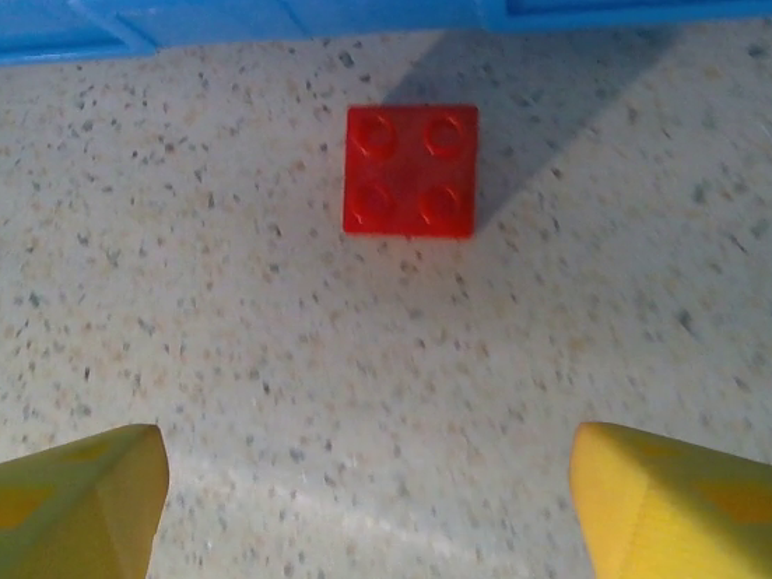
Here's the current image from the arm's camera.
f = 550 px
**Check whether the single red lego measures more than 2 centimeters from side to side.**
yes

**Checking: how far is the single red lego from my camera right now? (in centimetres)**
12.8 centimeters

